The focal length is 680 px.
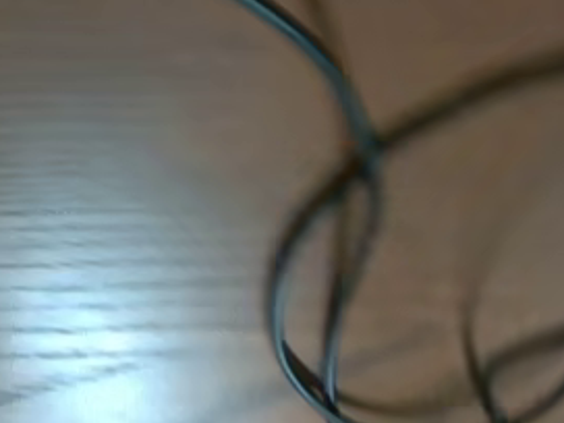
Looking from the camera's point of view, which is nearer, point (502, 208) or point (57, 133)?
point (57, 133)

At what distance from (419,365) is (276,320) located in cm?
6.7

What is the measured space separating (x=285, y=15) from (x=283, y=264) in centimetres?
8.2

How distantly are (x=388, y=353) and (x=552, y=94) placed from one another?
10.6cm

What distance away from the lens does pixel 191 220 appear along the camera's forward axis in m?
0.22

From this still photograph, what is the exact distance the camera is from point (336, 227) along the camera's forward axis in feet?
0.78

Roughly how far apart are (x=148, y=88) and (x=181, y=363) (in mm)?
99

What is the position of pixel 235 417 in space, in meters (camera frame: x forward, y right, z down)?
(0.253, -0.018, 0.078)

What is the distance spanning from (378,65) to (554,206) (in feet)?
0.30

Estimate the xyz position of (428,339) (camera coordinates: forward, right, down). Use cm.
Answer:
(27.0, 5.4, 4.9)

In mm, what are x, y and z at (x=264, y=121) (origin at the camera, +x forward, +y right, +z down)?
(214, -7, -28)

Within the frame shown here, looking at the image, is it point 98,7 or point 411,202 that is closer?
point 98,7

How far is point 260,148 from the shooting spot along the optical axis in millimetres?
217

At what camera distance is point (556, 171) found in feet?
0.86

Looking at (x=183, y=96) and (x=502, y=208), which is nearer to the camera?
(x=183, y=96)

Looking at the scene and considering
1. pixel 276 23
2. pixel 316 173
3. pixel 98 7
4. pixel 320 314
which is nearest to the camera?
pixel 98 7

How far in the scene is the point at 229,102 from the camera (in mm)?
208

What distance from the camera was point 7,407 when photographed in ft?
0.71

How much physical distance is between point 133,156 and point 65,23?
1.72 inches

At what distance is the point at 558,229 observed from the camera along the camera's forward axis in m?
0.27

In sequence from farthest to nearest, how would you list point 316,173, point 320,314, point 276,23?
point 320,314 > point 316,173 > point 276,23

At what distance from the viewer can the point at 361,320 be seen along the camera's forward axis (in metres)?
0.26

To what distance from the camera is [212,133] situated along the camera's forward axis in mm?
209
